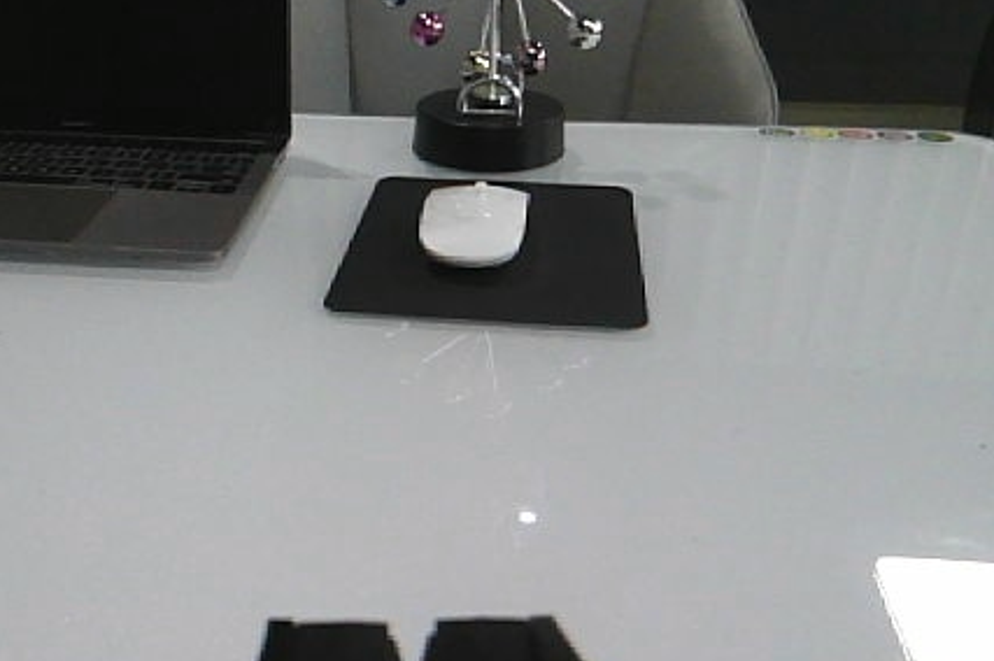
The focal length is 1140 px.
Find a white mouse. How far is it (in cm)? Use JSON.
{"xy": [471, 219], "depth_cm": 63.1}
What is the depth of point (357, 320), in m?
0.574
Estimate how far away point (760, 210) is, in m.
0.707
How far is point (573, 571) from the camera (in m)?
0.401
